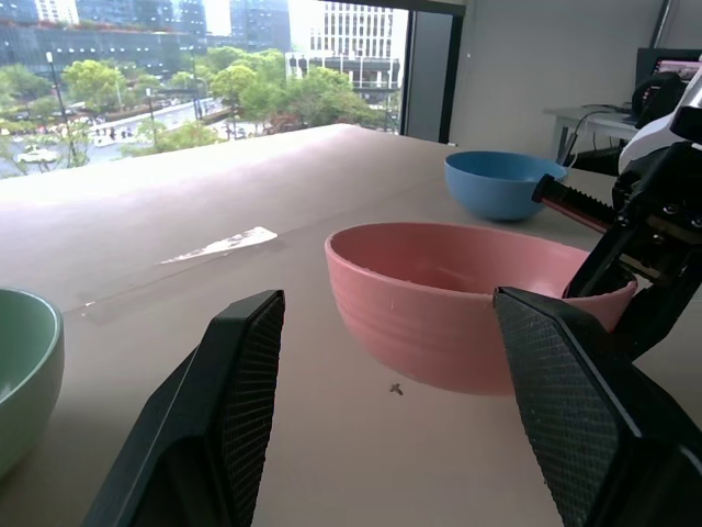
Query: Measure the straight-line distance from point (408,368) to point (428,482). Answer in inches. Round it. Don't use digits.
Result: two inches
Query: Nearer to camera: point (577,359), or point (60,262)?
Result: point (577,359)
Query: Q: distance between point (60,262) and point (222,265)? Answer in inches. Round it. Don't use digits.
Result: six inches
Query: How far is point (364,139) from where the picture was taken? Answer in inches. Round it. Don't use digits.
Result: thirty-five inches
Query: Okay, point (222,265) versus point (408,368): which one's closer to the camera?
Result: point (408,368)
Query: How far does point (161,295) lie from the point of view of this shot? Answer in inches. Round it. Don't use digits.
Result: thirteen inches
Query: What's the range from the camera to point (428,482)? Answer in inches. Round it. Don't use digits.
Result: seven inches
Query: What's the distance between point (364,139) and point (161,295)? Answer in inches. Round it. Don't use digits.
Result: twenty-five inches
